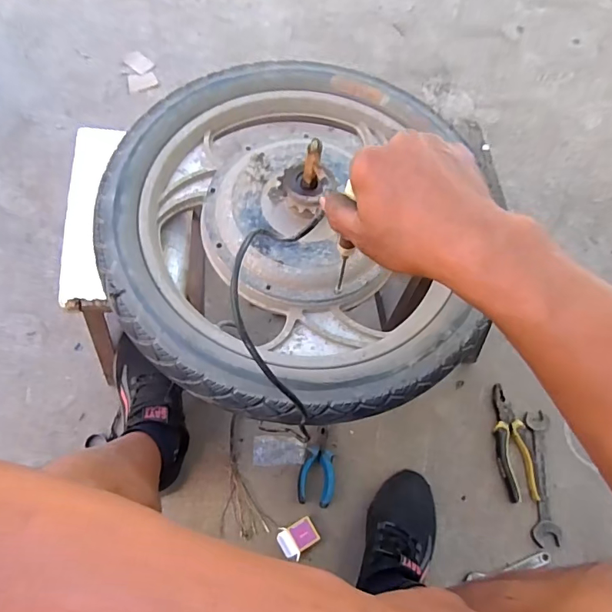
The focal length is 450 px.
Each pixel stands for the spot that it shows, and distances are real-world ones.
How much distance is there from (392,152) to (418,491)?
0.553 meters

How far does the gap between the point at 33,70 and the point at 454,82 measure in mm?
910

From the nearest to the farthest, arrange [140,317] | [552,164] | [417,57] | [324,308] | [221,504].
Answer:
1. [140,317]
2. [324,308]
3. [221,504]
4. [552,164]
5. [417,57]

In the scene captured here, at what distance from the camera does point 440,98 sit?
106.6 centimetres

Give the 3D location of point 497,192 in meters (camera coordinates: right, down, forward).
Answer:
(0.255, -0.145, 0.640)

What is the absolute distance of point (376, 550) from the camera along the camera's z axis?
581 mm

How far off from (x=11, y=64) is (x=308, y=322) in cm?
96.9

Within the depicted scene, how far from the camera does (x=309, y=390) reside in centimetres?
42.4

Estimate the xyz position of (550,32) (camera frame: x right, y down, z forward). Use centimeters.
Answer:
(56.0, -61.6, 116.0)

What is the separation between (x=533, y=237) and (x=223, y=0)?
44.53 inches

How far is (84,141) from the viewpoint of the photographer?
0.599 m

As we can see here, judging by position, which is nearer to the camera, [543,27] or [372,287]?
[372,287]

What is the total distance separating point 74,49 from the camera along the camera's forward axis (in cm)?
102.2

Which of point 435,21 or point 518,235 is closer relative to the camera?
point 518,235

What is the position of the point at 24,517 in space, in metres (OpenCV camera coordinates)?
(-0.105, 0.079, 0.152)

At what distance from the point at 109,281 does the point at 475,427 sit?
63.0cm

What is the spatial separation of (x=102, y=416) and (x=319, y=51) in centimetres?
93.6

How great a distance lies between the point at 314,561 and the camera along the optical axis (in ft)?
2.099

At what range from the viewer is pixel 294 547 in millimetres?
638

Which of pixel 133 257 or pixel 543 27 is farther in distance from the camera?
pixel 543 27

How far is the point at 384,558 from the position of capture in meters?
0.565

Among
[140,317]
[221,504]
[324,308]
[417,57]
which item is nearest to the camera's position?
[140,317]

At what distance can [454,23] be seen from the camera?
45.58 inches
